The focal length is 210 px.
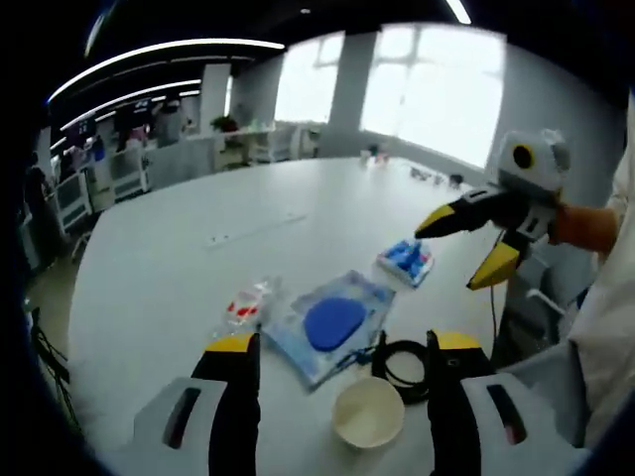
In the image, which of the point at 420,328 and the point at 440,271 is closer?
the point at 420,328

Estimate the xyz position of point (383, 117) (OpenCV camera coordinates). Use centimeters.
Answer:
(59.6, -164.1, 232.2)

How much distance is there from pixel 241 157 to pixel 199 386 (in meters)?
4.493

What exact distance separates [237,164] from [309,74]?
213.5 cm

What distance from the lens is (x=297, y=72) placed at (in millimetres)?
2947

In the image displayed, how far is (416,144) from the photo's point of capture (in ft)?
7.108

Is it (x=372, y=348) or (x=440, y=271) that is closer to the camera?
(x=372, y=348)

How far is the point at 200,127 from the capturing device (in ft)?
12.263

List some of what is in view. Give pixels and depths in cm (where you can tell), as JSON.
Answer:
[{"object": "small blue packet", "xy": [404, 259], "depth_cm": 45.5}, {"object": "red label", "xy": [244, 307], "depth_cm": 25.2}, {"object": "blue disc", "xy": [332, 323], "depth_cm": 30.6}, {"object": "white table", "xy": [179, 258], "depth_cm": 37.3}, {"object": "cream paper cup", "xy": [368, 412], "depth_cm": 14.9}, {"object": "coiled black cable", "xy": [402, 359]}]

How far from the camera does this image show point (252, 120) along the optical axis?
10.010ft

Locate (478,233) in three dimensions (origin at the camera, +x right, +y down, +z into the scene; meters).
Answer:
(0.565, -0.044, 0.706)

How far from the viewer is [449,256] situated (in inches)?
21.02

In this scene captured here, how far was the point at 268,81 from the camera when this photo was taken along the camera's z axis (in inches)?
137.16

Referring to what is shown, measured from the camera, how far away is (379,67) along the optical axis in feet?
6.612

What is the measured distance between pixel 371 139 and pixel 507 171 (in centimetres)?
276.3

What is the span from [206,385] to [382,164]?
1422 millimetres

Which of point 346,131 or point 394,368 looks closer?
point 394,368

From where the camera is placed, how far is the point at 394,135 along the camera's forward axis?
232.2 cm
